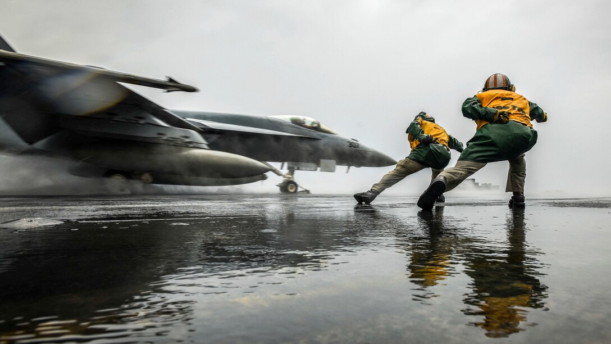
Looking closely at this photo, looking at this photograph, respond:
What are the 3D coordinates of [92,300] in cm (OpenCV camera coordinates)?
(-53, 32, 98)

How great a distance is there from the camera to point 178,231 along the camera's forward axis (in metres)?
2.49

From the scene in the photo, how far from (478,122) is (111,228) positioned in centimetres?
387

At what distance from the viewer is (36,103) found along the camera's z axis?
840 cm

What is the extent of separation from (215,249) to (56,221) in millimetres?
1992

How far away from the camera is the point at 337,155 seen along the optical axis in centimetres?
1345

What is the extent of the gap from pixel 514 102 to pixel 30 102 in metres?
9.11

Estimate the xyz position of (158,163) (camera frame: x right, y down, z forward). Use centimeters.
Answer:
(-362, -21, 968)

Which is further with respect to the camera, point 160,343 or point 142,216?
point 142,216

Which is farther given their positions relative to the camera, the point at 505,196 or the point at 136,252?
the point at 505,196

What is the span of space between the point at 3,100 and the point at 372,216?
8.54 metres

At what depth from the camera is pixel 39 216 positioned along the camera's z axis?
11.6ft

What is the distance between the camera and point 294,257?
5.22 feet

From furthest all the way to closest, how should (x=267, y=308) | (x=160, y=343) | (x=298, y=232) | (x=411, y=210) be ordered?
(x=411, y=210), (x=298, y=232), (x=267, y=308), (x=160, y=343)

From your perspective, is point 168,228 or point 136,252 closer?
point 136,252

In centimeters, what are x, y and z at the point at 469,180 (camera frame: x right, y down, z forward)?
(897, 45, 2153)

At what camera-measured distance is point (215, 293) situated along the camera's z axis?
1048mm

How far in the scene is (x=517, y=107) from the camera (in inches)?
172

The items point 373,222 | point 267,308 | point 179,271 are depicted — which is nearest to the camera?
point 267,308

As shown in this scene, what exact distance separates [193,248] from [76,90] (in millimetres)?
7950

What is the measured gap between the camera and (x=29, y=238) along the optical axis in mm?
2105

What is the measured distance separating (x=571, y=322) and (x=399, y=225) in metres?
2.07

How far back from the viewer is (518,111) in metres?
4.37
